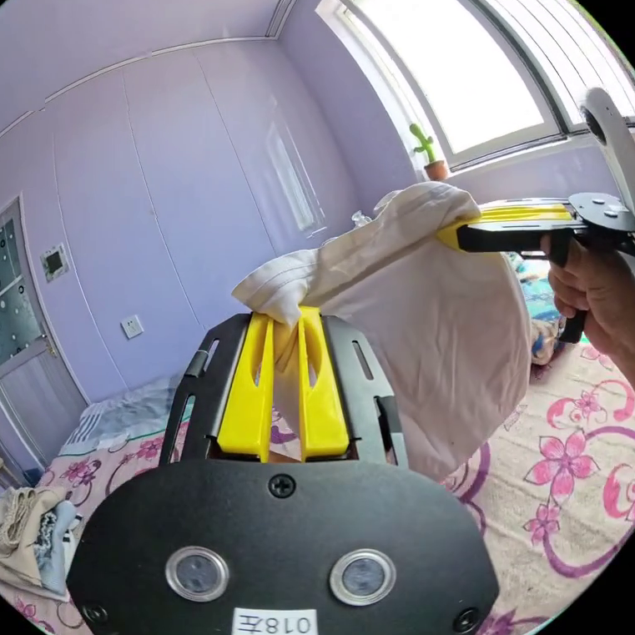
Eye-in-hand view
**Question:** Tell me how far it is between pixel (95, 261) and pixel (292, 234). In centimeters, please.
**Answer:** 136.4 cm

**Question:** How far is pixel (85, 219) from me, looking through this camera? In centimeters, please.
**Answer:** 93.8 cm

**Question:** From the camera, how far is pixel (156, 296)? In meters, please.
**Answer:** 1.236 m

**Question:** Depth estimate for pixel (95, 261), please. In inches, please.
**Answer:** 40.3 in

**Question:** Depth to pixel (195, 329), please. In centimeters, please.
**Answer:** 136.8 cm

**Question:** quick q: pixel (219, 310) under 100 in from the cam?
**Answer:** yes

